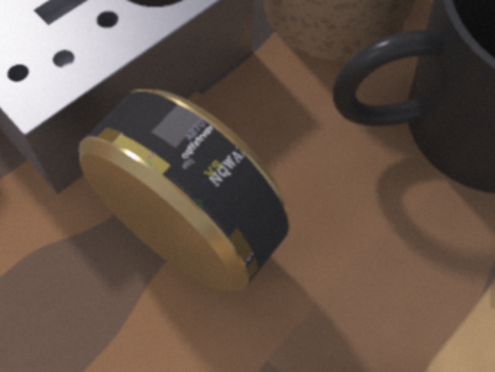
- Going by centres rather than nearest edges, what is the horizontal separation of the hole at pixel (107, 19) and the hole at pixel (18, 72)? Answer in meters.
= 0.044
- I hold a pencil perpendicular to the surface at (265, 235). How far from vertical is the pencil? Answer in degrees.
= 70
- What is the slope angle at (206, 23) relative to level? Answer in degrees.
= 90
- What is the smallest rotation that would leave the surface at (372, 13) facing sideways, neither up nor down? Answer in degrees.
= 3
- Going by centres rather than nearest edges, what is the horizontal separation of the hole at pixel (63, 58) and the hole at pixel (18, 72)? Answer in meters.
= 0.019
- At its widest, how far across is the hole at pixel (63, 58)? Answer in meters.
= 0.009
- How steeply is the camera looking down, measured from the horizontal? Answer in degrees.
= 64
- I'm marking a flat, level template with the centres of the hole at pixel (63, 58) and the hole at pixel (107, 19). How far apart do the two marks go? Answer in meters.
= 0.027
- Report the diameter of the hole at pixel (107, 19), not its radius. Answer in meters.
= 0.010
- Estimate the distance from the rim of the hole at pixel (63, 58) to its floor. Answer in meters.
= 0.005
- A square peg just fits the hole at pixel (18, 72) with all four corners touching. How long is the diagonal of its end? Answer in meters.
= 0.010
